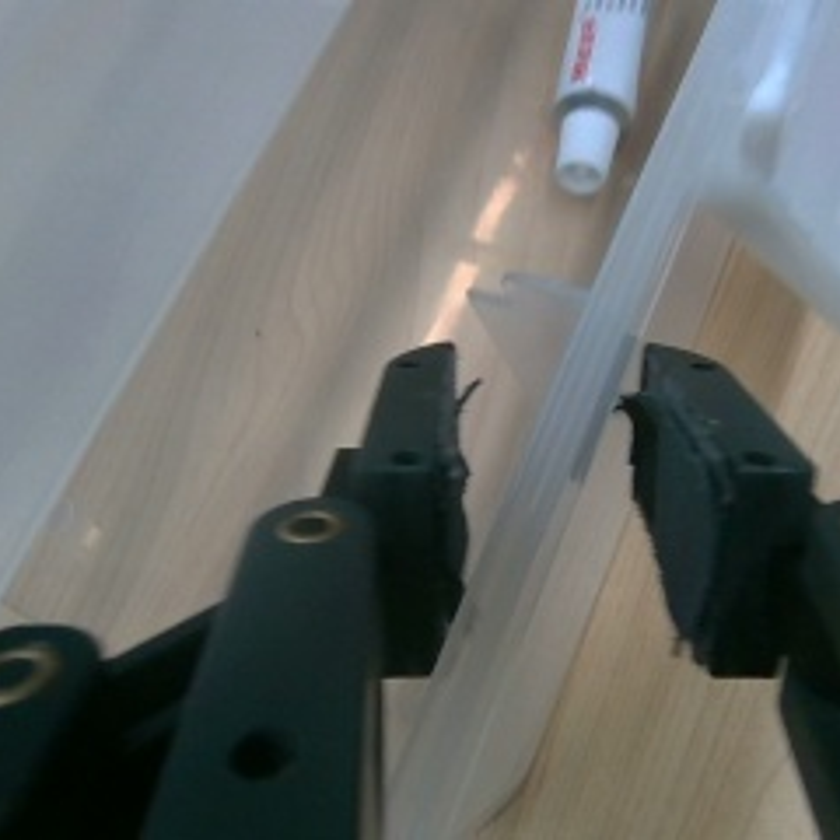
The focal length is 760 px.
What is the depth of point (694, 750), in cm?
16.0
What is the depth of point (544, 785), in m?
0.164
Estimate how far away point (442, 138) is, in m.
0.224
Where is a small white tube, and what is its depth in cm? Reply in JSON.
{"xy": [603, 47], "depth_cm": 19.3}
